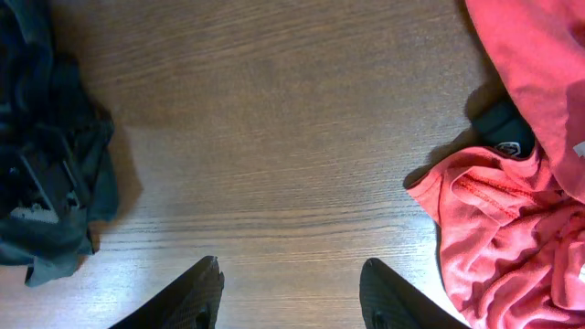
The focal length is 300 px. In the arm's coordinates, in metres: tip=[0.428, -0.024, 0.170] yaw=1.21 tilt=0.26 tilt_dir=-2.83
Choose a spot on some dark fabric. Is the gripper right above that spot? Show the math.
Dark fabric: pixel (46, 101)
Where the gripper would land: (323, 158)
Offset right in the picture ~ -0.245 m
Offset up in the picture ~ 0.050 m
Picture right, in the arm's axes = (cos(yaw), sin(yaw)) = (cos(1.21), sin(1.21)) = (0.353, 0.936)
Picture up, in the arm's axes = (-sin(yaw), cos(yaw)) = (-0.936, 0.353)
Move = offset right * picture right + offset up * picture up = -0.245 * (0.353, 0.936) + 0.050 * (-0.936, 0.353) = (-0.133, -0.212) m
Goal = tip + move = (0.428, -0.024) + (-0.133, -0.212) = (0.295, -0.236) m
Length of the move = sqrt((-0.133)**2 + (-0.212)**2) = 0.250 m
Lined up (within 0.02 m)? 0.250 >= 0.02, so no
